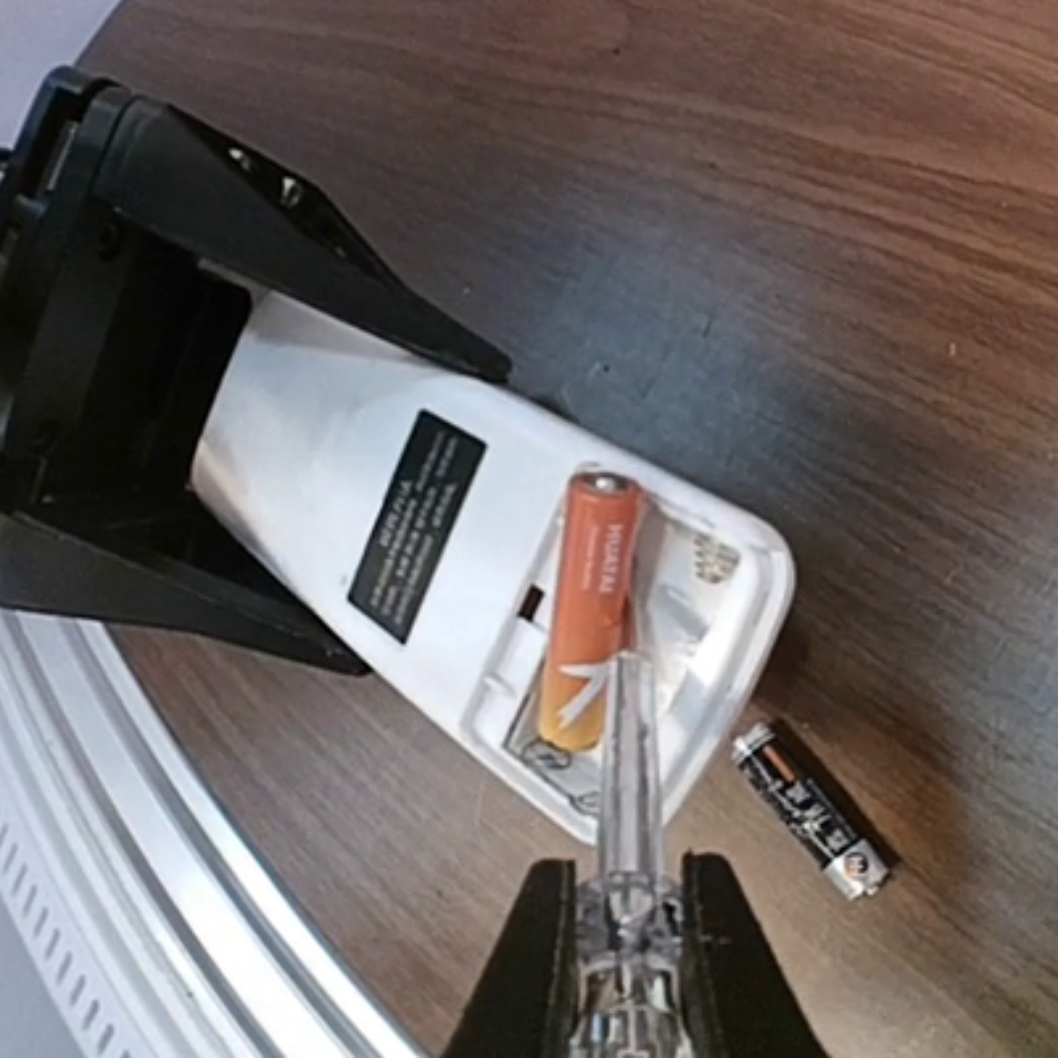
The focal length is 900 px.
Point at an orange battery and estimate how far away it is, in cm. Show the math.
Position in the image: (605, 502)
Edge pixels: (554, 607), (630, 617)
Size in the image = √((630 - 554)² + (617 - 607)²) = 77 px
True size ≈ 1.1 cm
Distance from the camera = focal length · true size / size in the image = 900 · 1.1 / 77 = 12.9 cm
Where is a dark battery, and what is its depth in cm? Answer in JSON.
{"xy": [845, 853], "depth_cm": 15.7}
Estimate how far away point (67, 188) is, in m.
0.137
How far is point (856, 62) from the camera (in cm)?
22.8
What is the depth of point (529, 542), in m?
0.133
